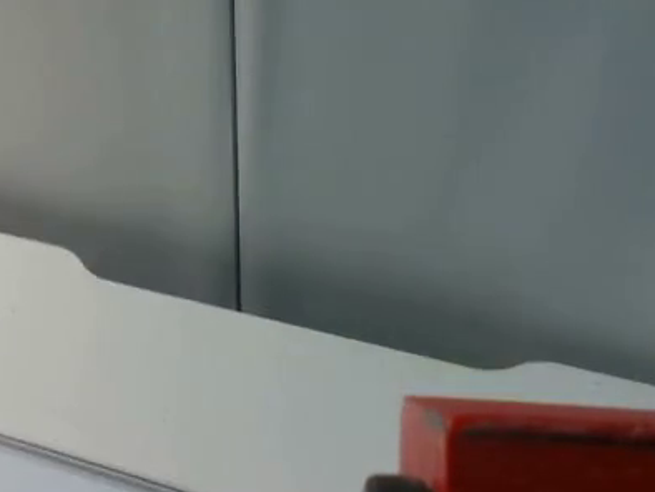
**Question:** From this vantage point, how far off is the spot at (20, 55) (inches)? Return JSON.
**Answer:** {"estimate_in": 33.3}

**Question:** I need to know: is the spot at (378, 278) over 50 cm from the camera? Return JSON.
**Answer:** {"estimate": true}

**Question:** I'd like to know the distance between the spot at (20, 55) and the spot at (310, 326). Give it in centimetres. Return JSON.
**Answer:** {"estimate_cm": 34.2}

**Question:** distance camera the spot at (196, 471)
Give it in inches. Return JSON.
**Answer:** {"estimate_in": 26.9}

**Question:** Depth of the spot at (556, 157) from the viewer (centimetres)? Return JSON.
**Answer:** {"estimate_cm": 73.3}

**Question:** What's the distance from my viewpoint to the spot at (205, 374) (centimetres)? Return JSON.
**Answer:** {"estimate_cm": 76.5}

